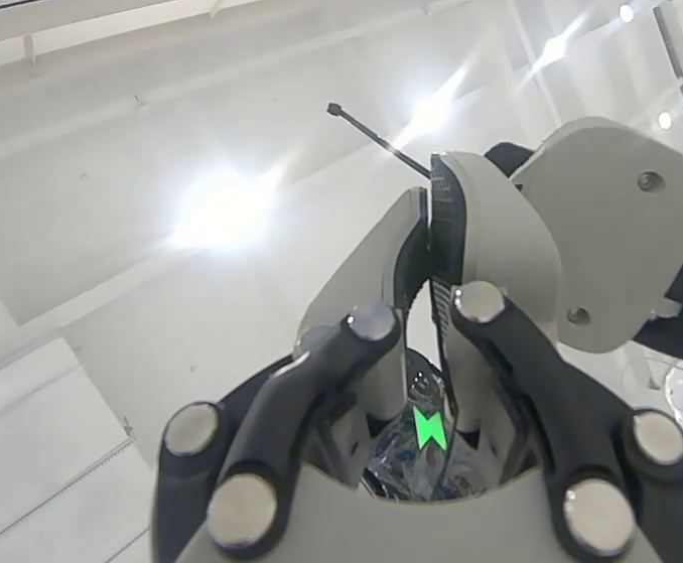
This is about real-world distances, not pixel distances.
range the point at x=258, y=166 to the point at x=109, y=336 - 2.5 m.
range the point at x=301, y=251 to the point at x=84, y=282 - 2.5 m.
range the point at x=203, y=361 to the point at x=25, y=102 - 3.5 m.
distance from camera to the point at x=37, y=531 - 6.2 m.
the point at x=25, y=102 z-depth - 5.5 m.
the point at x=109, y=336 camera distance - 5.9 m.
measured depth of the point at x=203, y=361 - 6.0 m.
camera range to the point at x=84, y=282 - 5.8 m.
